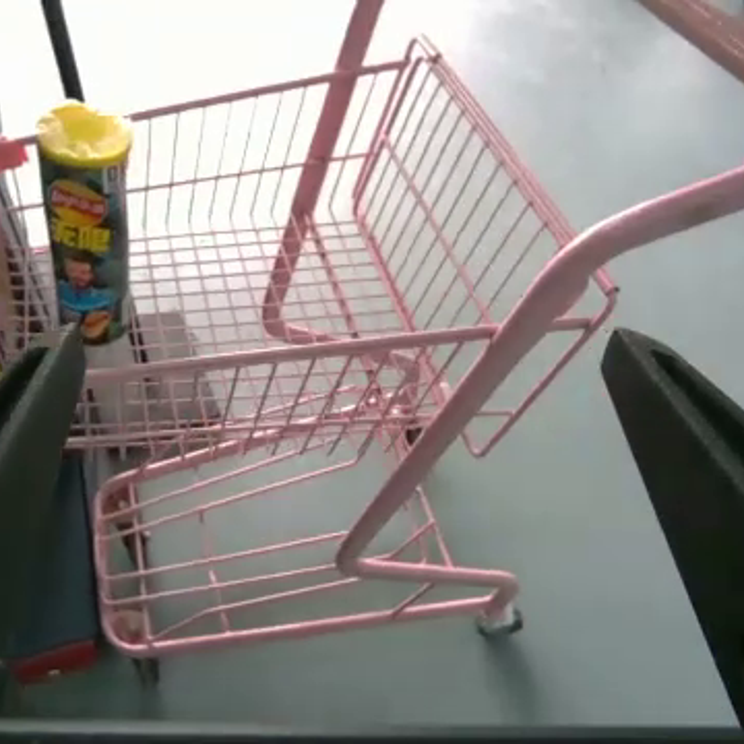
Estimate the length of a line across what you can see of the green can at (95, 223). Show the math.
Real size ≈ 6.0 cm
Endpoints: (48, 223), (125, 223)
Apparent size = 125 - 48 = 77 px
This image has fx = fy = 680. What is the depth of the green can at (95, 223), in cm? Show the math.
Distance = focal length · real size / apparent size = 680 · 6.0 / 77 = 53.0 cm
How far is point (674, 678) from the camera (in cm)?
108.4
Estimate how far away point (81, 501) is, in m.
1.057
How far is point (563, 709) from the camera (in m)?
1.046
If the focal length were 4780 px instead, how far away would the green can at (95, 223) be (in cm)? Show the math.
Distance = focal length · real size / apparent size = 4780 · 6.0 / 77 = 372.5 cm
